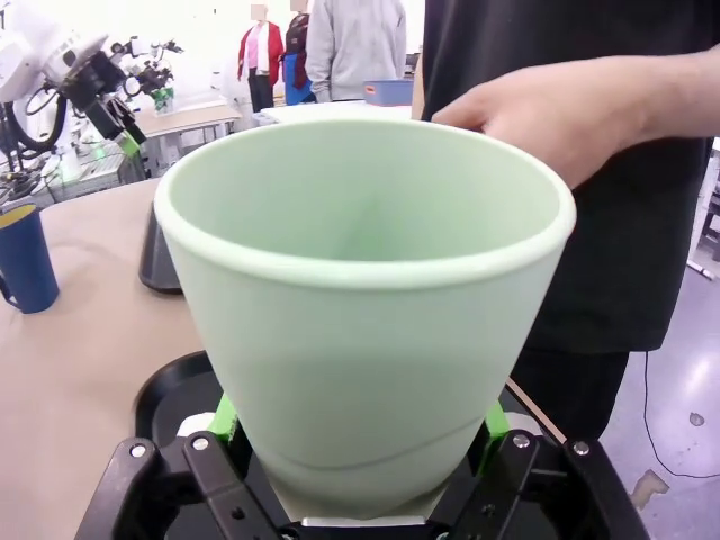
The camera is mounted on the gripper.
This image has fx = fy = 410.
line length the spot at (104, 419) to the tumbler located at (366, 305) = 31.8 centimetres
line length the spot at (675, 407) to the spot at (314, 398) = 181.5 centimetres
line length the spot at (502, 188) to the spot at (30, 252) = 48.0 centimetres
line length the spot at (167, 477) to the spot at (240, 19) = 439.5 centimetres
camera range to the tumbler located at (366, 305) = 5.2 centimetres
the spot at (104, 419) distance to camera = 26.8 centimetres
